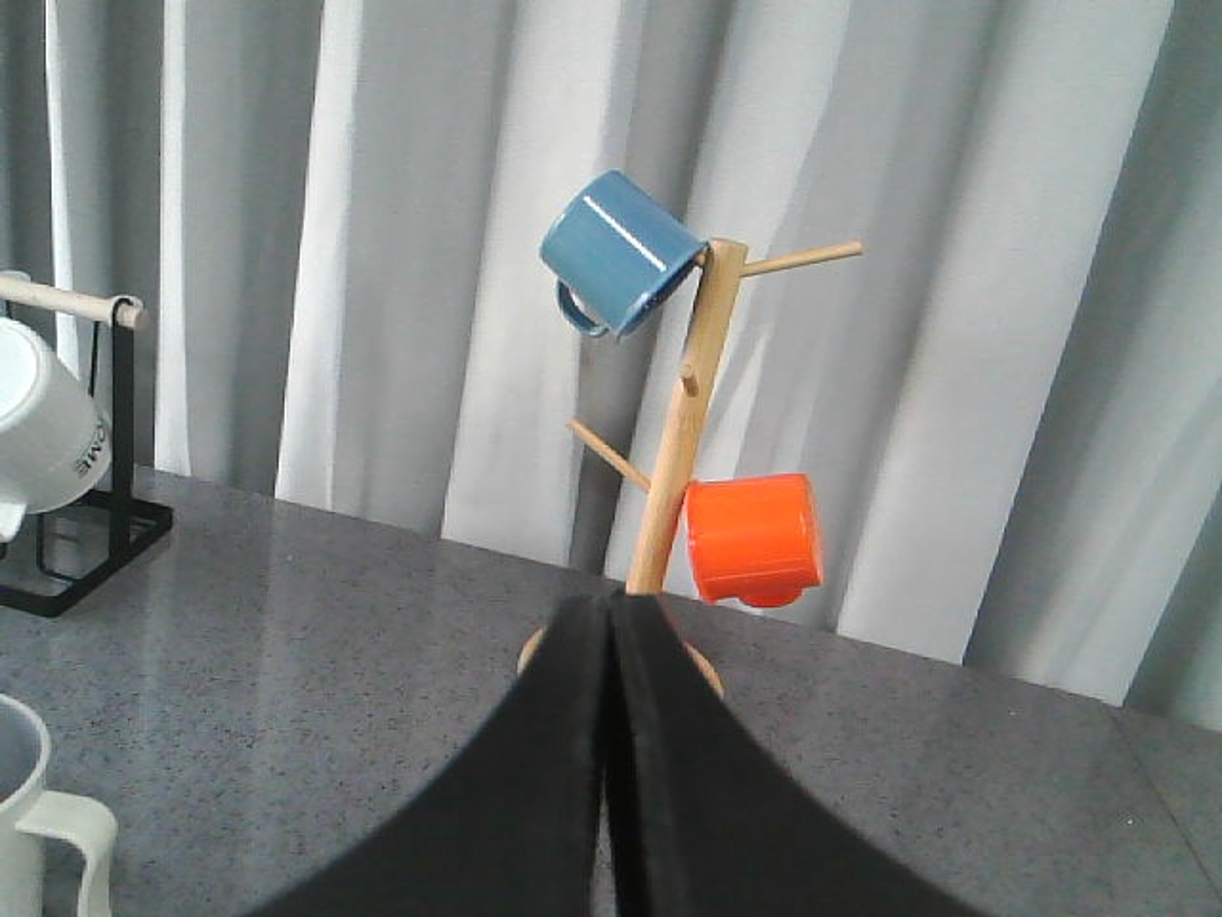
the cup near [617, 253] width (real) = 2.7 inches.
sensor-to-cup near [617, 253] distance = 18.9 inches.
